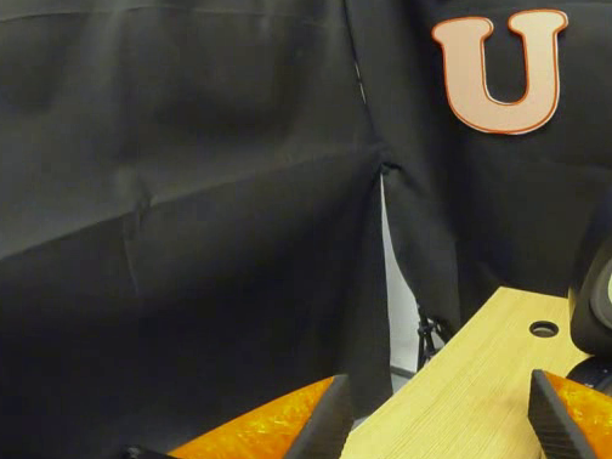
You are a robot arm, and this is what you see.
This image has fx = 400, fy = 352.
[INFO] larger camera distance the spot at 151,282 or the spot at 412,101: the spot at 412,101
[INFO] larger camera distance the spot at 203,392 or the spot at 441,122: the spot at 441,122
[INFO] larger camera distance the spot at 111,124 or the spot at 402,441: the spot at 111,124
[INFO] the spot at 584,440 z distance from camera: 7.4 centimeters
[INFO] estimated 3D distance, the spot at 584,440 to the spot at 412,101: 102.7 centimeters
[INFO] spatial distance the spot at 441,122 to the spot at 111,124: 79.2 centimeters
